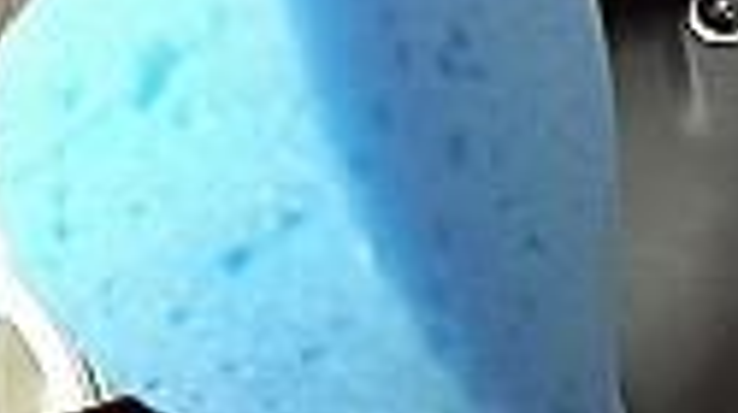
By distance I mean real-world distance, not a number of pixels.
Length of the straight line joining point (723, 32) and point (717, 368)? Use a full sentence.
Point (723, 32) and point (717, 368) are 240mm apart.
In this picture, how far from the camera is point (693, 2)? Use a full sentence.
Point (693, 2) appears at a camera distance of 393mm.
Range to point (622, 2)? Use a full sentence.
The distance between the camera and point (622, 2) comes out to 423mm.
